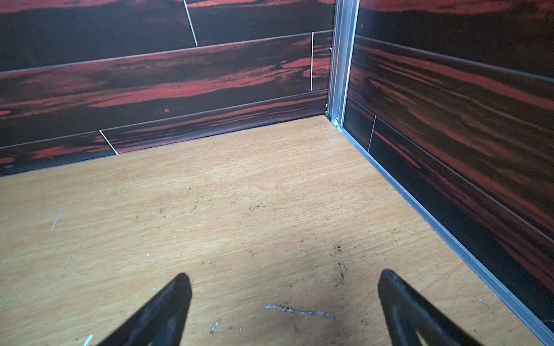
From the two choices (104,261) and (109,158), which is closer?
(104,261)

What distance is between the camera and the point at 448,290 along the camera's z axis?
0.586 ft

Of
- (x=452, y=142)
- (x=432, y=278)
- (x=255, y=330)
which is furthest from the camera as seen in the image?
(x=452, y=142)

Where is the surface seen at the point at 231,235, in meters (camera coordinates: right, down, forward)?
(-0.062, 0.074, 0.236)

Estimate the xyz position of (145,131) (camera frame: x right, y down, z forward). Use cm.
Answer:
(-29.1, -7.9, 41.2)

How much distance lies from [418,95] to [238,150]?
0.979ft

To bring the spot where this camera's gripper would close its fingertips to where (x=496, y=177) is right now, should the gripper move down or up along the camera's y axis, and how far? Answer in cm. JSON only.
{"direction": "up", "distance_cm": 4.4}

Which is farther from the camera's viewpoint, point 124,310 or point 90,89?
point 90,89

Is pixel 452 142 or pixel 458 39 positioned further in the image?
pixel 452 142

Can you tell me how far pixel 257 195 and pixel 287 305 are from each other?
0.140 metres

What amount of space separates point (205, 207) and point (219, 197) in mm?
23

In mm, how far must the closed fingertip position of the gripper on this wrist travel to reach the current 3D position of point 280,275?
115

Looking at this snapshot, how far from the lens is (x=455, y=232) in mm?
256

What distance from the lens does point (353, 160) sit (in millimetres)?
327

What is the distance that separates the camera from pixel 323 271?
19.9cm

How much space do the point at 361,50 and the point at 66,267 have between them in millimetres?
533

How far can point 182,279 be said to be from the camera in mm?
89

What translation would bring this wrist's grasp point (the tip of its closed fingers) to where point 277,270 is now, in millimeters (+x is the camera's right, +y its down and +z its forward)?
(-4, 47, 108)

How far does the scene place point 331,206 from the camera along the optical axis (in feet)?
0.851

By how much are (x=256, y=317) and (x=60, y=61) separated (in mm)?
463

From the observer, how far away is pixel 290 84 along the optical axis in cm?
43.8

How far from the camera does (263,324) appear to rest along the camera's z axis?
0.555ft

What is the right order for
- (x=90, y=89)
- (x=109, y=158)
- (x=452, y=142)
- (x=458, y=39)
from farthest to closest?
(x=109, y=158) → (x=90, y=89) → (x=452, y=142) → (x=458, y=39)

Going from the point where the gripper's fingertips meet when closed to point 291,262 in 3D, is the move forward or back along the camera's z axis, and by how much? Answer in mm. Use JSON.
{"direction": "forward", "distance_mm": 114}

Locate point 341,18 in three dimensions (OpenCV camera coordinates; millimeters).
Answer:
(115, -278, 376)

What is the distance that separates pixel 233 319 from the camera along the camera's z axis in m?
0.173

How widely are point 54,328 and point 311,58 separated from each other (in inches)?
20.20
